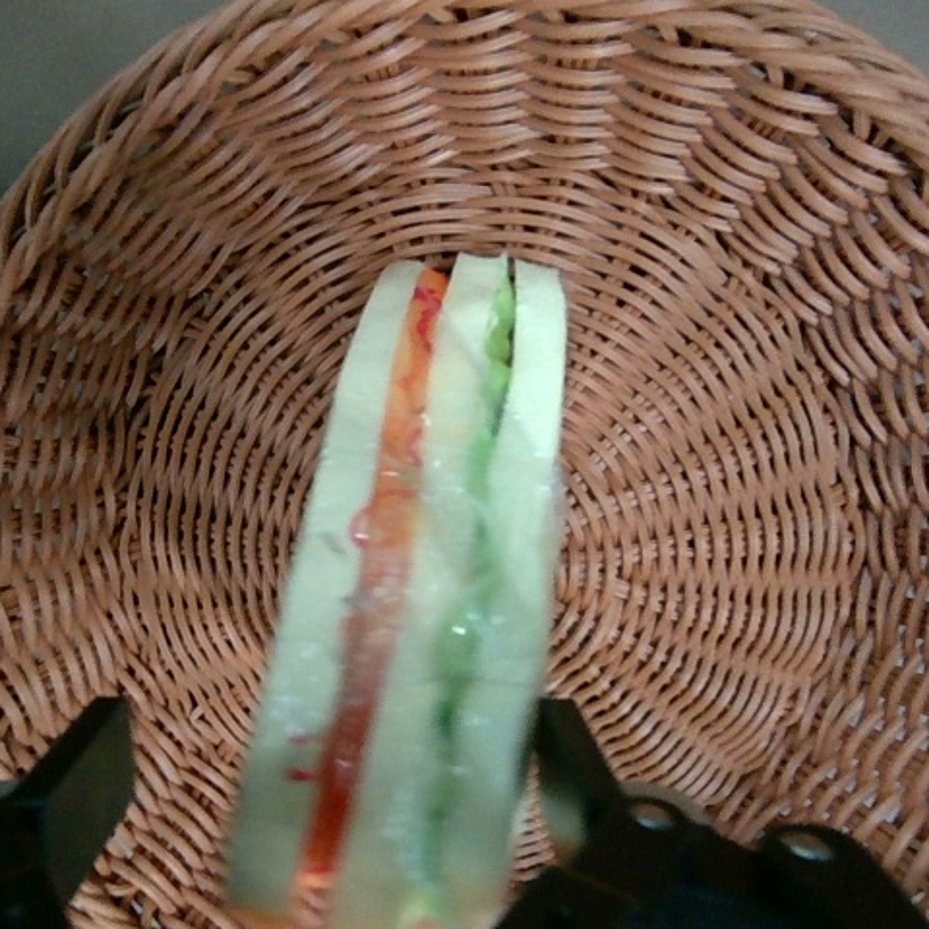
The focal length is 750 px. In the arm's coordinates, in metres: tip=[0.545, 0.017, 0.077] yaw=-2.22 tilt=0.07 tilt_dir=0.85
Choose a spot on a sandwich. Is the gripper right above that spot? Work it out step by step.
Sandwich: pixel (420, 641)
Where the gripper would land: (340, 714)
Error right in the image ≈ 0.017 m
Error up in the image ≈ 0.015 m
Image right, in the arm's axes = (cos(yaw), sin(yaw)) = (cos(-2.22), sin(-2.22)) = (-0.605, -0.797)
Image up, in the arm's axes = (-sin(yaw), cos(yaw)) = (0.797, -0.605)
Move = error right * image right + error up * image up = 0.017 * (-0.605, -0.797) + 0.015 * (0.797, -0.605) = (0.002, -0.023) m
Goal = tip + move = (0.545, 0.017) + (0.002, -0.023) = (0.547, -0.006) m
Distance to move = sqrt(0.002^2 + (-0.023)^2) = 0.023 m
Lined up (within 0.02 m)? 0.023 >= 0.02, so no
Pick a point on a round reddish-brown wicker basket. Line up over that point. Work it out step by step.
Round reddish-brown wicker basket: pixel (122, 388)
Where the gripper would land: (340, 714)
Error right in the image ≈ -0.071 m
Error up in the image ≈ 0.068 m
Image right, in the arm's axes = (cos(yaw), sin(yaw)) = (cos(-2.22), sin(-2.22)) = (-0.605, -0.797)
Image up, in the arm's axes = (-sin(yaw), cos(yaw)) = (0.797, -0.605)
Move = error right * image right + error up * image up = -0.071 * (-0.605, -0.797) + 0.068 * (0.797, -0.605) = (0.097, 0.015) m
Goal = tip + move = (0.545, 0.017) + (0.097, 0.015) = (0.642, 0.032) m
Distance to move = sqrt(0.097^2 + 0.015^2) = 0.098 m
Lined up before moving (within 0.02 m)? 0.098 >= 0.02, so no
